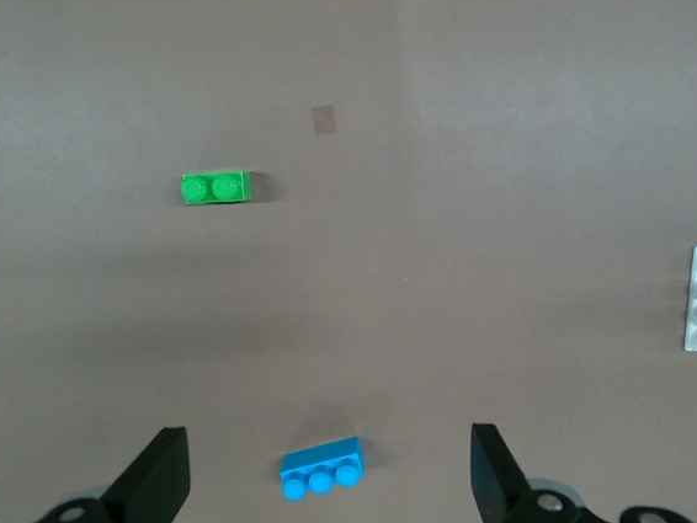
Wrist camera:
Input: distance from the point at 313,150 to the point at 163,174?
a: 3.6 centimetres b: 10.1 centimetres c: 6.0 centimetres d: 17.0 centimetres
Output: d
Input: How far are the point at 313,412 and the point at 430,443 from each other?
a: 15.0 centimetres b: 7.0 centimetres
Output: a
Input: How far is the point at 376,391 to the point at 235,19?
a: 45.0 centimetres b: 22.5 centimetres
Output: a
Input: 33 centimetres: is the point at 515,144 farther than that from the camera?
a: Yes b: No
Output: a
